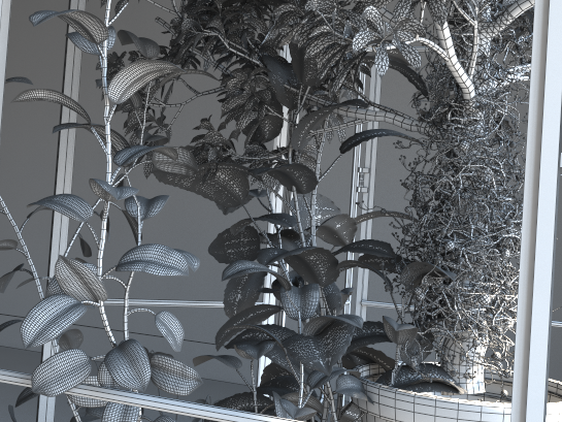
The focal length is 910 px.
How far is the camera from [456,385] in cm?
232

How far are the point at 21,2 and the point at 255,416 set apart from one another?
27.7 ft

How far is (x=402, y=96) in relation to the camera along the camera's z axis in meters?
7.55

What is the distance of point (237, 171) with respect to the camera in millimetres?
2669

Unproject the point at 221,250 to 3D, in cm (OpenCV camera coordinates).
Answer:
(-19, 12, 293)

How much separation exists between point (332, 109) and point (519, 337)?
1.19 m

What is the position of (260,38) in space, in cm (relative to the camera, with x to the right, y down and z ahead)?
(-6, -54, 284)

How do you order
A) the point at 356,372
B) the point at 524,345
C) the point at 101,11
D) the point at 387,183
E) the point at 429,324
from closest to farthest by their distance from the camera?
the point at 524,345 → the point at 356,372 → the point at 429,324 → the point at 387,183 → the point at 101,11

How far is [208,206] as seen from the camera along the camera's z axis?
8247 millimetres

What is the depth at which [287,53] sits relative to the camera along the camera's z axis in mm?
3317

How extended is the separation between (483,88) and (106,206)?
3.83 feet

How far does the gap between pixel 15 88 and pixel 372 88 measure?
6044 millimetres

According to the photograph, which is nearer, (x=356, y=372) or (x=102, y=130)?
(x=102, y=130)

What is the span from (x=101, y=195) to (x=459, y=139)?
111cm

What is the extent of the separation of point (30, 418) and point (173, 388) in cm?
486

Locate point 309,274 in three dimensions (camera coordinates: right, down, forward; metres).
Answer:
(0.08, 0.17, 2.50)

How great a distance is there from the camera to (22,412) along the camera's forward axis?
21.0ft

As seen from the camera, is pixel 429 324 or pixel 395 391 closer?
pixel 395 391

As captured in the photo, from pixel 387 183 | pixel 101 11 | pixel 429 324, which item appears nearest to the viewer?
pixel 429 324

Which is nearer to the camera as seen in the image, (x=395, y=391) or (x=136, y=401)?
(x=136, y=401)

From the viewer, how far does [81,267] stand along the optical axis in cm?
157

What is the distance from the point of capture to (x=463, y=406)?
2.11 meters

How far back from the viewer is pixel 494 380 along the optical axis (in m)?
2.43
